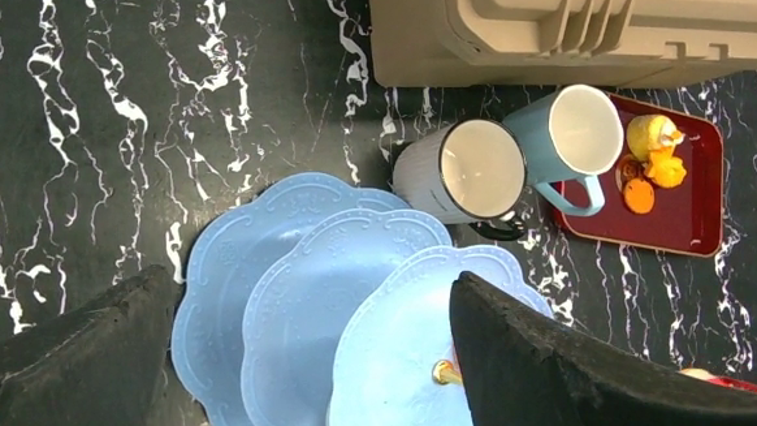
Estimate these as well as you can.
From the camera, how far is the light-blue mug at (580, 138), in inches?
Somewhere near 19.6 inches.
how far do the fingers have to go forward to get to the white mug at (480, 168)
(in inches)
9.9 inches in the pointing direction.
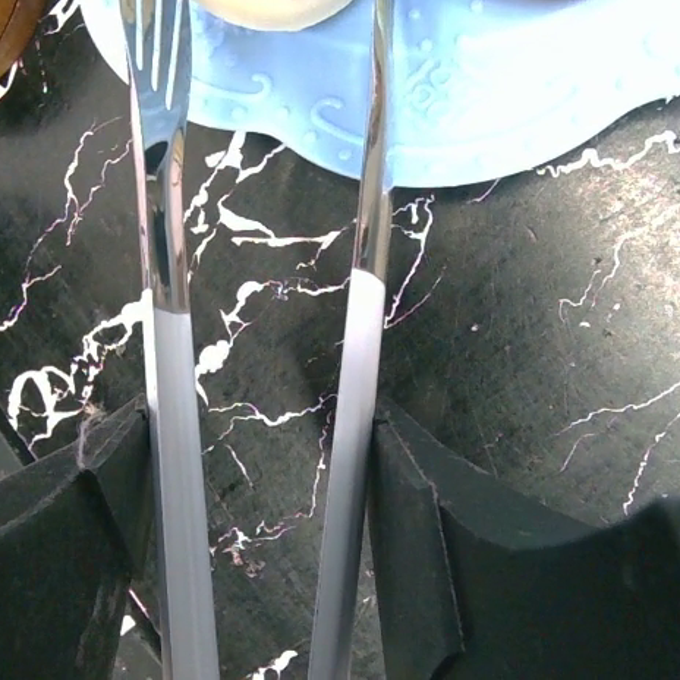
From the camera, how far is the light-blue three-tier scalloped cake stand at (610, 65), in inches?
Somewhere near 6.1 inches.
